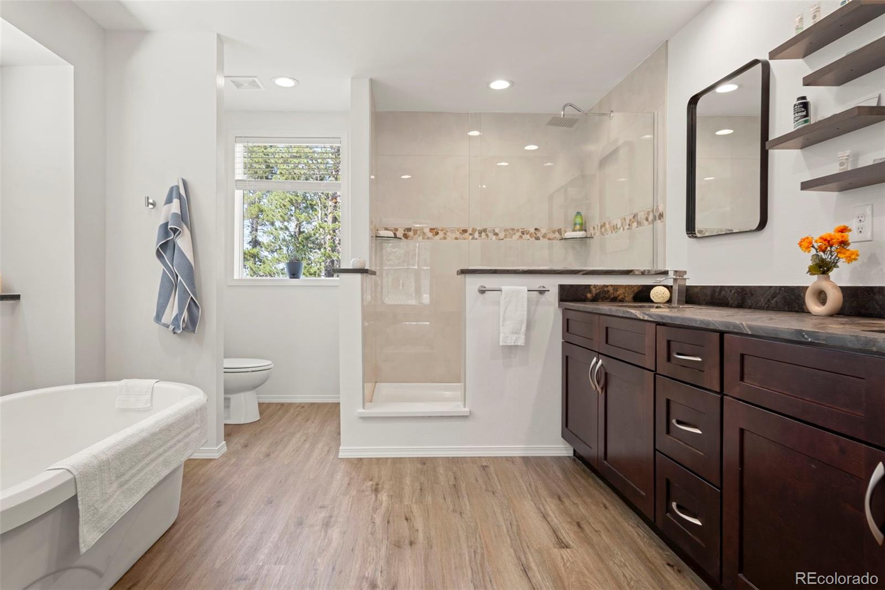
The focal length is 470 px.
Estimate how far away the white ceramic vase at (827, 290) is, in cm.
149.7
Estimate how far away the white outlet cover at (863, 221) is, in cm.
152.1
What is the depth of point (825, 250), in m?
1.503
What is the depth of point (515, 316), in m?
2.592
